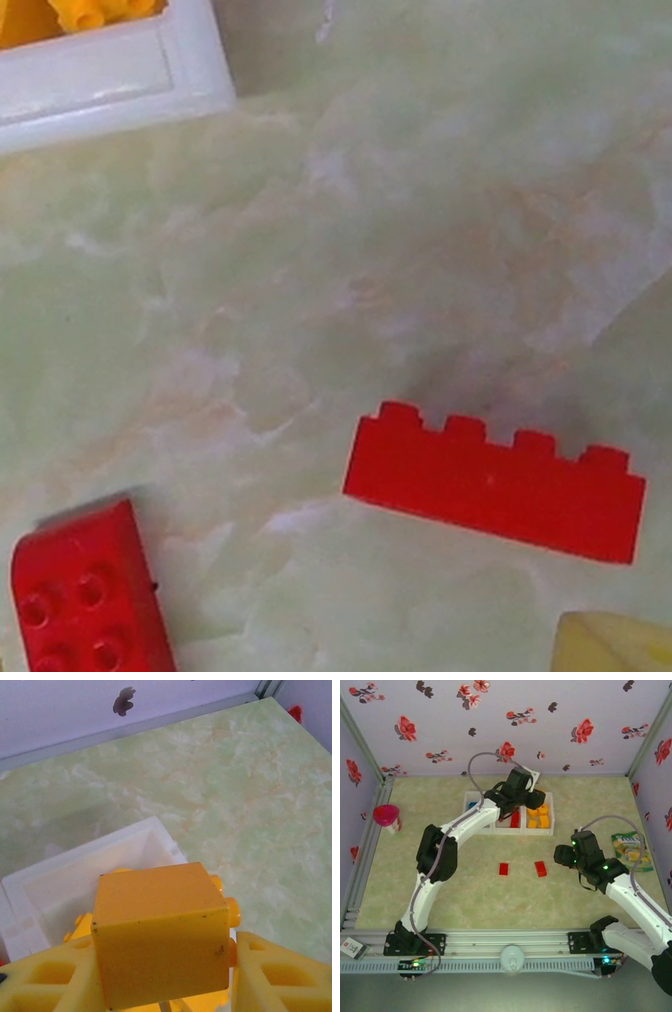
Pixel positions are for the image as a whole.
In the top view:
Prompt: Any idea how wide the long red lego at (495, 484) is? Answer in cm.
Response: approx. 2.1 cm

Prompt: Tell me how long the long red lego at (495, 484) is, end to end. Answer in cm.
Response: approx. 6.4 cm

